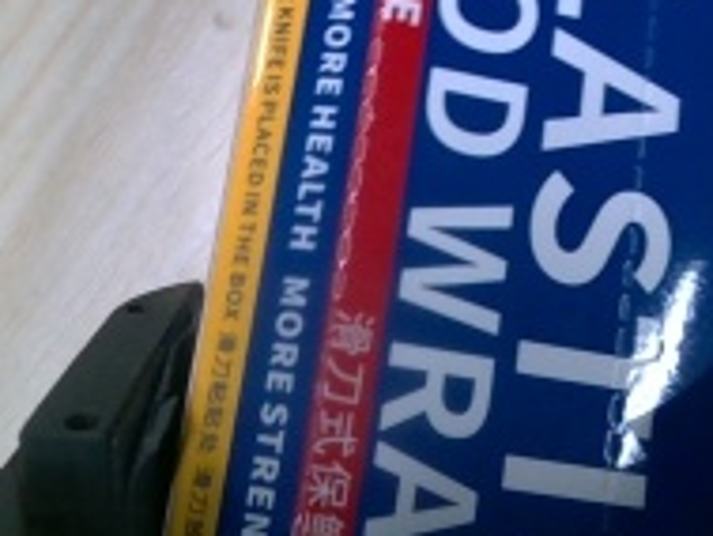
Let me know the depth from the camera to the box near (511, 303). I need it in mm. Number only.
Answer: 78
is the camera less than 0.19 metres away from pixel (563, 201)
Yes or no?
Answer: yes
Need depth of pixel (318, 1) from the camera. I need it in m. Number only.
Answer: 0.081
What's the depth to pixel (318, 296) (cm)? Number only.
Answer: 7.7
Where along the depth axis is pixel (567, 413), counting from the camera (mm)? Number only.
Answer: 77
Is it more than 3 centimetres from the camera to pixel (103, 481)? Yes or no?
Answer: yes
